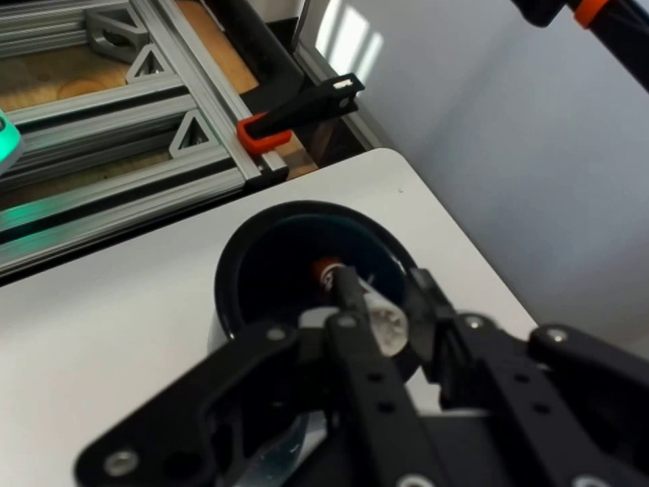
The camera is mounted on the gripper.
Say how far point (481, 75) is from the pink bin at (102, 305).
I can't spot any pink bin.
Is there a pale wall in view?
yes
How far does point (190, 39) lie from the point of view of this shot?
About 16.2 in.
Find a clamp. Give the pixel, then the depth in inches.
(266, 135), 14.6 in
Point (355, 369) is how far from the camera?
Roughly 4.0 in.
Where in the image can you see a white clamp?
The camera can't see the white clamp from here.
